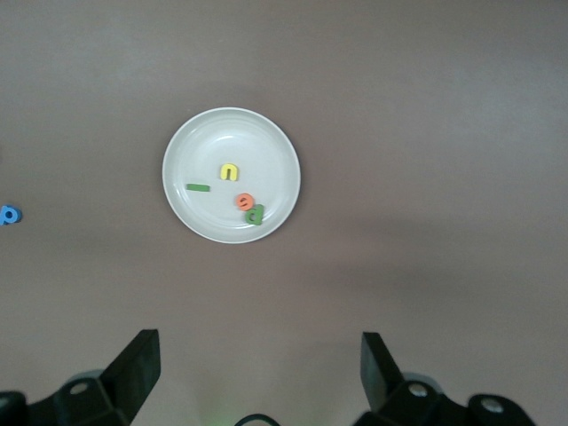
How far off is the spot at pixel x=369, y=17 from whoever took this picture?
It's 18.5 in away.
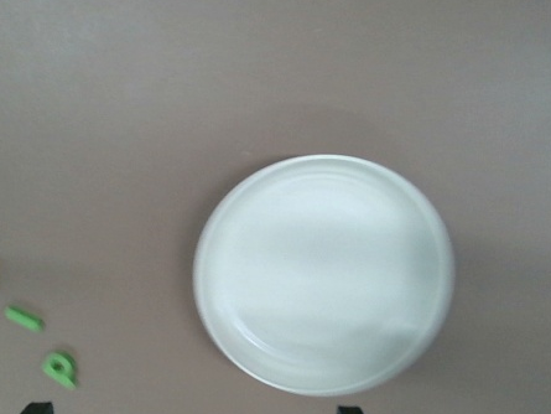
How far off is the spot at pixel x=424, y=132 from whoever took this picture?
It's 15.2 in away.
